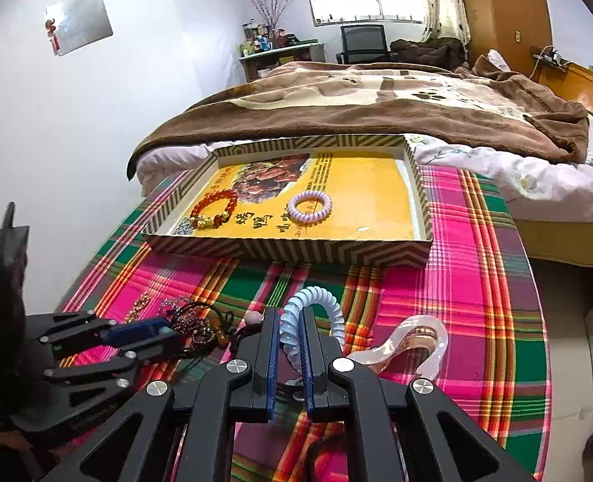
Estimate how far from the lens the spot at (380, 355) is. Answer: 139 millimeters
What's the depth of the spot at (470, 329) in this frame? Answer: 163 millimeters
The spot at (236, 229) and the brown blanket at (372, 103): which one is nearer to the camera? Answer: the spot at (236, 229)
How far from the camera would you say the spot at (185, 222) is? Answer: 335 millimeters
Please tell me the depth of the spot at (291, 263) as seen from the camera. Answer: 249 millimeters
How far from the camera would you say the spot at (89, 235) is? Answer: 1065 millimeters
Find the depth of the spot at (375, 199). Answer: 294 millimeters
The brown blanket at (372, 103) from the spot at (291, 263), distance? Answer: 716 millimeters
